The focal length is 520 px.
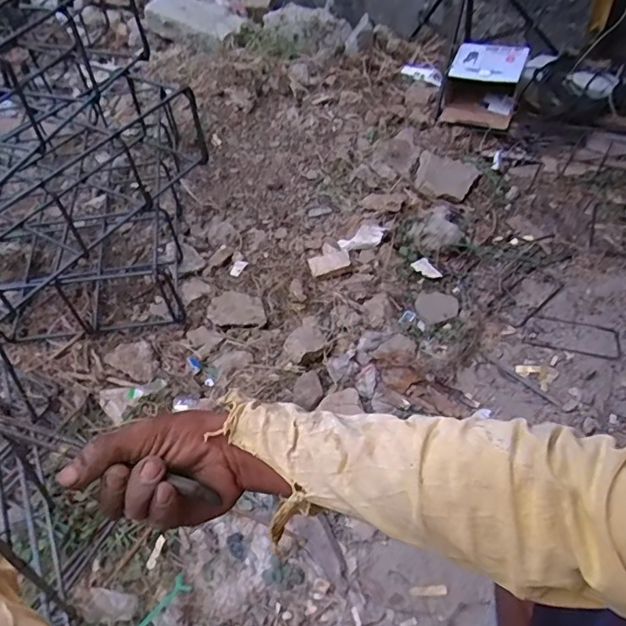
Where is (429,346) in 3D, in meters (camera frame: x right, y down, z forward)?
(0.259, 0.075, 1.148)

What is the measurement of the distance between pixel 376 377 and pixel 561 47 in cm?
150.7

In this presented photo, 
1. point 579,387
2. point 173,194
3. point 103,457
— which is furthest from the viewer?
point 173,194

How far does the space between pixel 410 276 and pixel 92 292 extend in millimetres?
781

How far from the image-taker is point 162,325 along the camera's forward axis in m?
1.19

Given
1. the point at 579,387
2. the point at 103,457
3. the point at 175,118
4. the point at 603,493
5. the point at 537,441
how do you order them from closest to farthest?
the point at 603,493 < the point at 537,441 < the point at 103,457 < the point at 579,387 < the point at 175,118

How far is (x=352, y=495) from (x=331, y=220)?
1113 mm

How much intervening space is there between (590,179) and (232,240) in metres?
1.08

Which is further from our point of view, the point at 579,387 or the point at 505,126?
the point at 505,126

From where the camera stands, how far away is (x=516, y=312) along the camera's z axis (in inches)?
47.59

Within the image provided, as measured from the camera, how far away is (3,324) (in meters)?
1.19

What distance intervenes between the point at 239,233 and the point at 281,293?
0.793 ft

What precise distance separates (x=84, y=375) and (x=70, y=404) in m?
0.08

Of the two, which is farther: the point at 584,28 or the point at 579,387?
the point at 584,28

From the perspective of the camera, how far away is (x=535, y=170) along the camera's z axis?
156.7cm

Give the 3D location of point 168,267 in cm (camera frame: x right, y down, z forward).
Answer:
(-36.6, -11.6, 130.3)

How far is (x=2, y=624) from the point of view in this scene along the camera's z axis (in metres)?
0.20

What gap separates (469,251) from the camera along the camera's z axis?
4.340ft

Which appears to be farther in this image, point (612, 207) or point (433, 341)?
point (612, 207)

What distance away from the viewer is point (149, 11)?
6.650ft

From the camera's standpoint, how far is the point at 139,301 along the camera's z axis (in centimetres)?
125.4

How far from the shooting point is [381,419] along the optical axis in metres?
0.37

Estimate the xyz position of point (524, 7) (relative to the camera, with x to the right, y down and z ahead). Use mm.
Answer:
(711, -1029, 1733)
